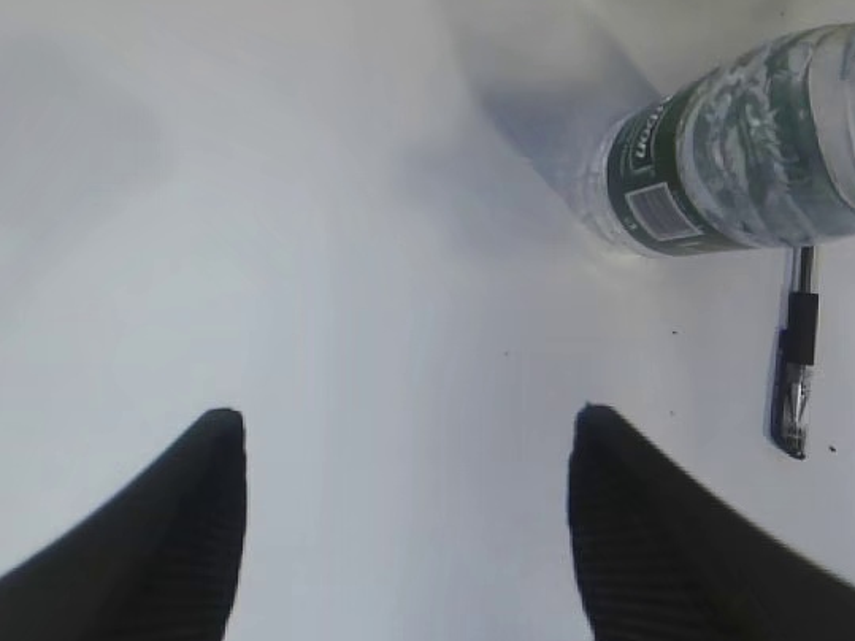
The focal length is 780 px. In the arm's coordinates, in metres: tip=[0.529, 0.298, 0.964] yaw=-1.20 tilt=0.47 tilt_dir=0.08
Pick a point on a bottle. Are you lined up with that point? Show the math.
Bottle: pixel (776, 153)
Where the gripper would land: (331, 378)
Gap right in the picture ~ 0.108 m
Gap up in the picture ~ 0.066 m
Picture right, in the arm's axes = (cos(yaw), sin(yaw)) = (cos(-1.20), sin(-1.20)) = (0.362, -0.932)
Picture up, in the arm's axes = (-sin(yaw), cos(yaw)) = (0.932, 0.362)
Move = gap right * picture right + gap up * picture up = 0.108 * (0.362, -0.932) + 0.066 * (0.932, 0.362) = (0.101, -0.077) m
New position = tip + move = (0.529, 0.298) + (0.101, -0.077) = (0.630, 0.221) m
Distance to move = sqrt(0.101**2 + (-0.077)**2) = 0.127 m
Lined up (within 0.02 m)? 0.127 >= 0.02, so no
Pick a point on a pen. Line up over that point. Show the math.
Pen: pixel (797, 346)
Where the gripper would land: (331, 378)
Gap right in the picture ~ 0.194 m
Gap up in the picture ~ 0.013 m
Picture right, in the arm's axes = (cos(yaw), sin(yaw)) = (cos(-1.20), sin(-1.20)) = (0.362, -0.932)
Picture up, in the arm's axes = (-sin(yaw), cos(yaw)) = (0.932, 0.362)
Move = gap right * picture right + gap up * picture up = 0.194 * (0.362, -0.932) + 0.013 * (0.932, 0.362) = (0.082, -0.176) m
New position = tip + move = (0.529, 0.298) + (0.082, -0.176) = (0.611, 0.122) m
Distance to move = sqrt(0.082**2 + (-0.176)**2) = 0.194 m
Lined up before the move (within 0.02 m)? 0.194 >= 0.02, so no
